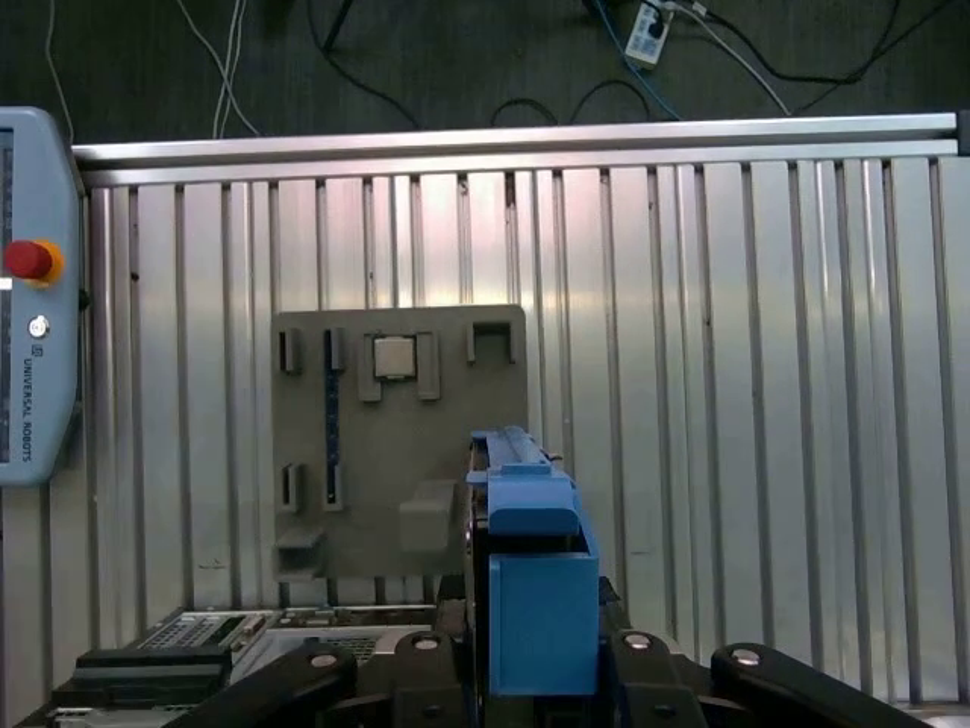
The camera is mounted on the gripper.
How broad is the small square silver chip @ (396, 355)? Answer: 3.3 centimeters.
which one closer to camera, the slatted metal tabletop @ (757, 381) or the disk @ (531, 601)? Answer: The disk.
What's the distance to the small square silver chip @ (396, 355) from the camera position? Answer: 48.4 centimeters.
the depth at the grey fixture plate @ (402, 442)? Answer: 49.1 centimeters.
